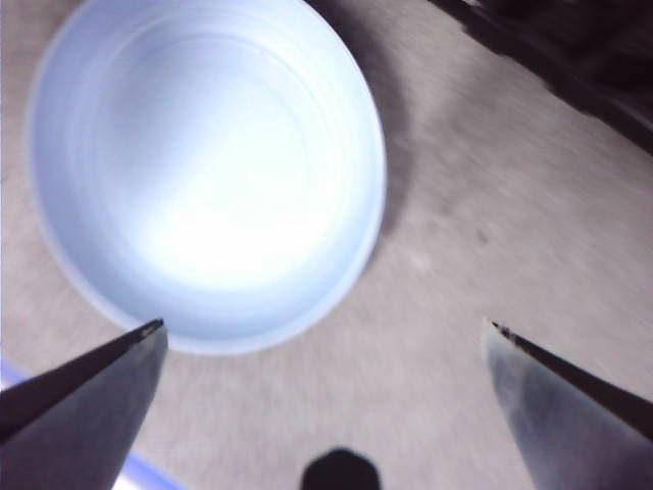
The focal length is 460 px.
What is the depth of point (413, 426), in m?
0.280
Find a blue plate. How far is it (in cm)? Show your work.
Pixel: (204, 163)
Opposite edges: (32, 177), (386, 177)
Apparent size = 386 − 32 = 354 px
Actual size ≈ 20.1 cm
Depth = focal length × actual size / apparent size = 460 × 20.1 / 354 = 26.1 cm
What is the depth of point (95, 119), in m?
0.270
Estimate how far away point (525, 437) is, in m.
0.113
